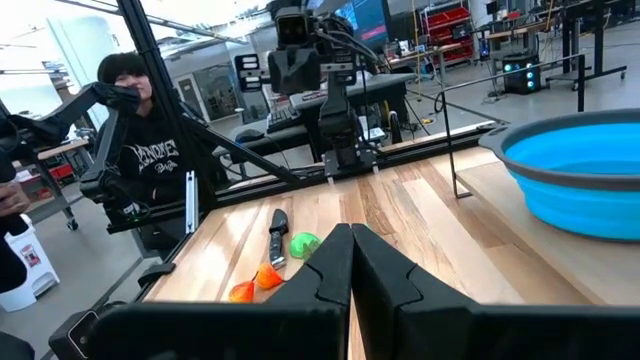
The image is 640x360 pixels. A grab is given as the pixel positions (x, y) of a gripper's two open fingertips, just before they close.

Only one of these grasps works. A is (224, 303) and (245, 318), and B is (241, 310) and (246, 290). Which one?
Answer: B

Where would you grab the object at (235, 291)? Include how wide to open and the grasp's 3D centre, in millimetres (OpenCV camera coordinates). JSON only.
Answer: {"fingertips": [[218, 306], [269, 297]], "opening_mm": 71, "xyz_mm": [-101, 155, 425]}

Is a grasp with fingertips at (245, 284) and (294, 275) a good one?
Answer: Yes

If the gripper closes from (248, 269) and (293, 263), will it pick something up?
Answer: No

